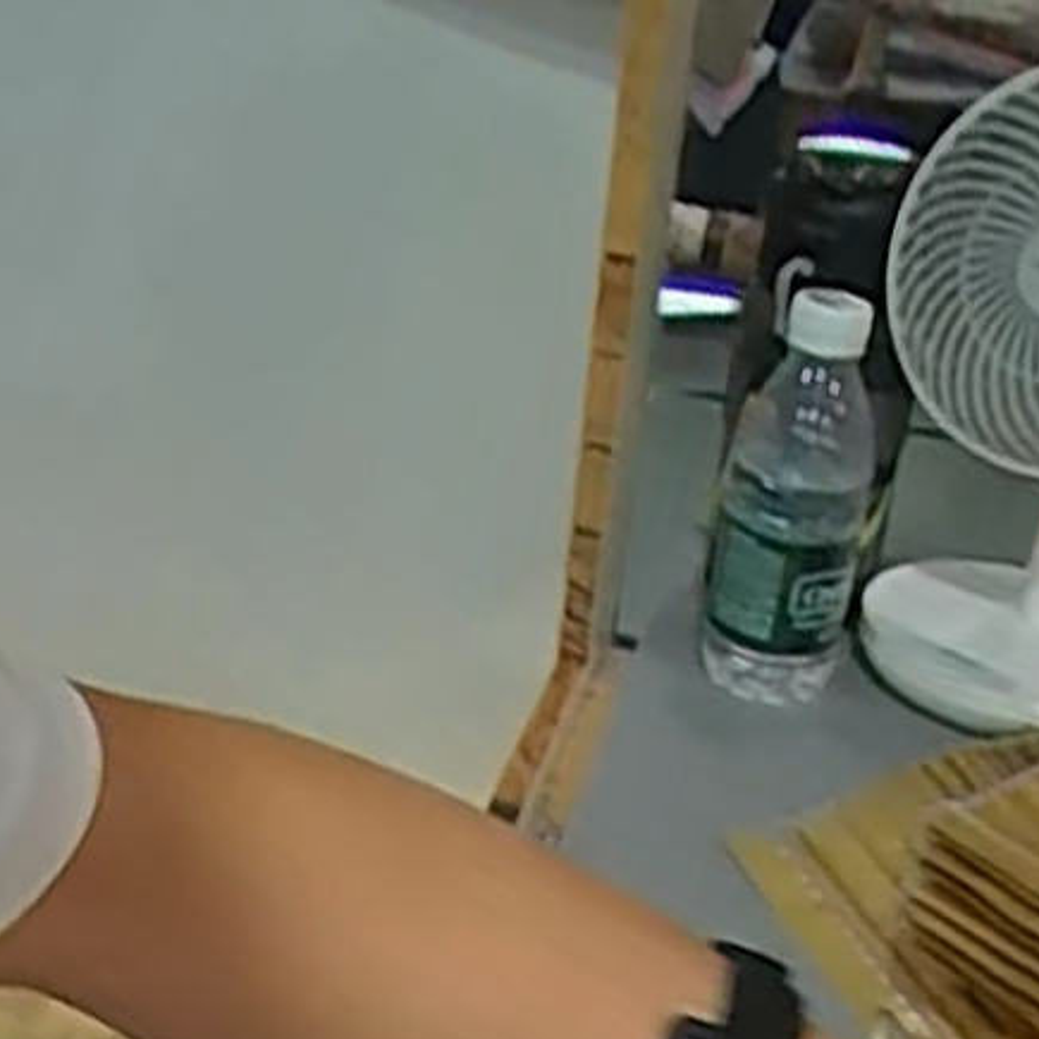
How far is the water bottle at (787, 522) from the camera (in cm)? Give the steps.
Edge pixels: (829, 288), (757, 703)
True span ≈ 18.0 cm
Span in the image = √((829 - 757)² + (703 - 288)²) = 421 px
Focal length ≈ 1780 px
Distance = focal length · true span / span in the image = 1780 · 18.0 / 421 = 76.1 cm
